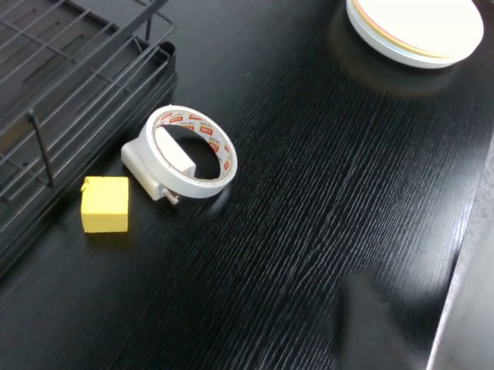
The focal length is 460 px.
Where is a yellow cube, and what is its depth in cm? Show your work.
Position in the image: (105, 203)
Endpoints: (104, 176), (104, 233)
Size in the image = 233 - 176 = 57 px
Physical size ≈ 5.0 cm
Depth = focal length * physical size / size in the image = 460 * 5.0 / 57 = 40.4 cm
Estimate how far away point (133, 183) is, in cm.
43.9
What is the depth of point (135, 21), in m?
0.428
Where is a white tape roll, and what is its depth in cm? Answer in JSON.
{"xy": [224, 159], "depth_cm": 45.8}
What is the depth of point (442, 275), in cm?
45.2
